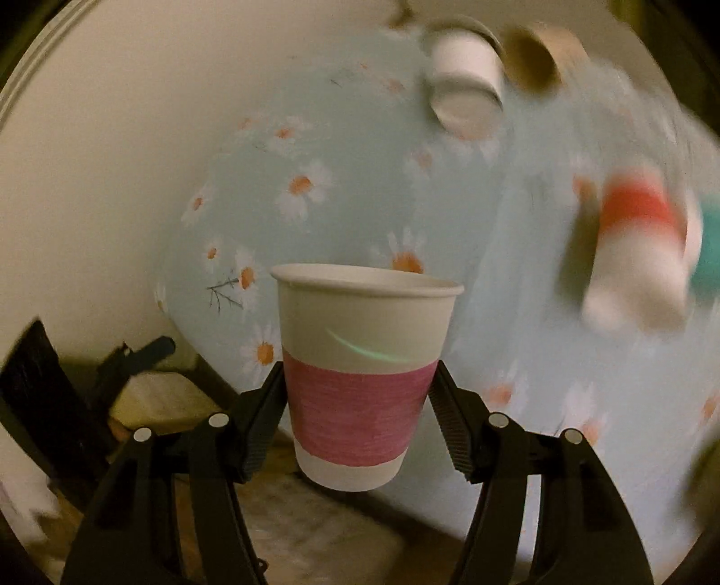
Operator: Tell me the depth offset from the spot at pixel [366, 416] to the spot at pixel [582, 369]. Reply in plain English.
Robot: It's 0.029 meters deeper.
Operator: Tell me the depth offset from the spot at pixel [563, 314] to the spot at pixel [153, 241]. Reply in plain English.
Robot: It's 0.398 meters deeper.
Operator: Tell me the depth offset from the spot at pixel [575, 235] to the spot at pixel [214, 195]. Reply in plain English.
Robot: It's 0.158 meters deeper.
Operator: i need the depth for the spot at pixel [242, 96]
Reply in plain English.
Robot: It's about 0.515 meters away.
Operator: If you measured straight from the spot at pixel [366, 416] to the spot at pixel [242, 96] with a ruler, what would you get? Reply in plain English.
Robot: The distance is about 0.759 meters.
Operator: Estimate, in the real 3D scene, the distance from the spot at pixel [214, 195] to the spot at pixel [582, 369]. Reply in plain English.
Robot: Just about 0.393 meters.
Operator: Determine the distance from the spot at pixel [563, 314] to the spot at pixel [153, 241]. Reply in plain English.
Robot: roughly 0.750 meters
